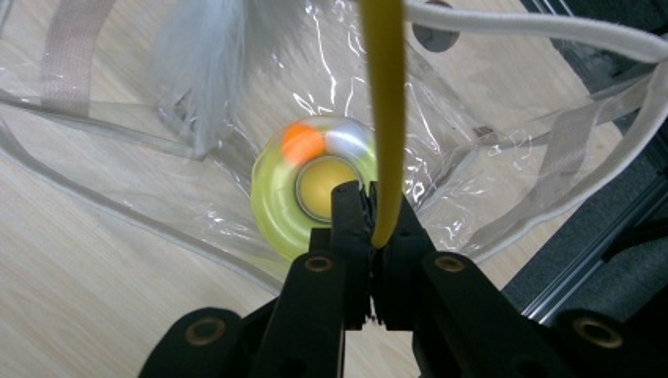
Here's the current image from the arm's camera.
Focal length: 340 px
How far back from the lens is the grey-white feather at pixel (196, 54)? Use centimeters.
Around 30.6 cm.
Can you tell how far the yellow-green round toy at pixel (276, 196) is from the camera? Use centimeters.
Around 16.5 cm.
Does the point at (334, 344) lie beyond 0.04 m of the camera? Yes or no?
Yes.
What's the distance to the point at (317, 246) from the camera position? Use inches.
Around 3.6 in.
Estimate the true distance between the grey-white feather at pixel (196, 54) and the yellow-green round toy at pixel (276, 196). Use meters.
Around 0.211 m.
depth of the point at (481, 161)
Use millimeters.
Around 353 mm.
